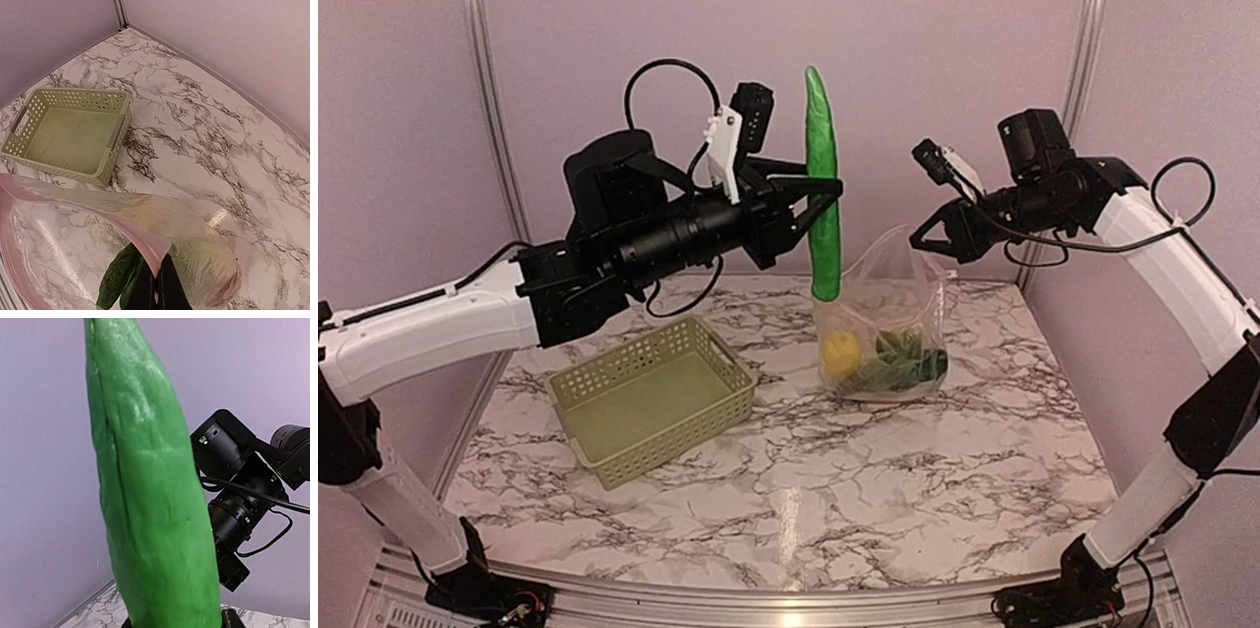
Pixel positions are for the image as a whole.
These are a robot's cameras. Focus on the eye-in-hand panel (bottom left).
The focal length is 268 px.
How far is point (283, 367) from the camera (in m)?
0.54
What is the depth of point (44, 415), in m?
0.58
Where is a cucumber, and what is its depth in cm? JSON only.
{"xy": [148, 500], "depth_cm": 5.9}
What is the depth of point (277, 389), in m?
0.56
